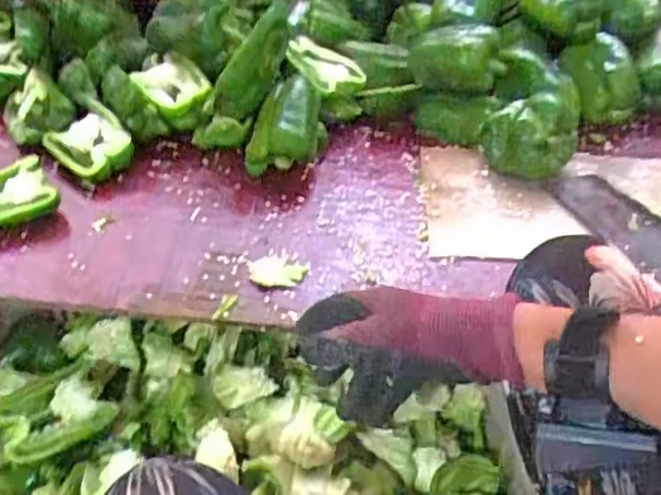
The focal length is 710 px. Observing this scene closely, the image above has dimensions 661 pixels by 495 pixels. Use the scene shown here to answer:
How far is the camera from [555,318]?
1.362 feet

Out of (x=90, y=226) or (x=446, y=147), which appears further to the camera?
(x=446, y=147)

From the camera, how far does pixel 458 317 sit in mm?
428

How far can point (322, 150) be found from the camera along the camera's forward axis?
0.771m

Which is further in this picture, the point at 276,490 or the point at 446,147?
the point at 446,147

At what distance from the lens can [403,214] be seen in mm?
712

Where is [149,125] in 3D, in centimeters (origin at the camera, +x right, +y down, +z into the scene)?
(-19.8, -13.4, 78.4)

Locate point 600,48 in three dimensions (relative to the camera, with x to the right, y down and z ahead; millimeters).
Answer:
(322, -237, 847)

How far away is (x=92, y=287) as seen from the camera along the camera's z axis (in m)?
0.613

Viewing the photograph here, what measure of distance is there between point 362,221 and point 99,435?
31.9cm

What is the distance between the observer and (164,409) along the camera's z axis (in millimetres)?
658

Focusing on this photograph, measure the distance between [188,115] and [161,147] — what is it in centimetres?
4.7

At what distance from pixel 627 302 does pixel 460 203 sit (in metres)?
0.282

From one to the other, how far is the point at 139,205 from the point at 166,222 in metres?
0.043

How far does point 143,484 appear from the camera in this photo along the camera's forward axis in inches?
15.16

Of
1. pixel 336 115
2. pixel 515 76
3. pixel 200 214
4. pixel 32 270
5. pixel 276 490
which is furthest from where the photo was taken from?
pixel 515 76

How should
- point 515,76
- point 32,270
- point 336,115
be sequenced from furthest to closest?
point 515,76
point 336,115
point 32,270

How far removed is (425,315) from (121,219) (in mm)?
368

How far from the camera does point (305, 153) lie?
0.734 meters

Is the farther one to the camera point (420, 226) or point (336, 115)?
point (336, 115)

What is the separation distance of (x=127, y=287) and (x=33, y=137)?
25.2 cm

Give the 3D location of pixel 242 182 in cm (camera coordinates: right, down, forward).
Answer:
(-8.9, -6.6, 72.3)

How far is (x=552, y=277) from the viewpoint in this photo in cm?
45.9
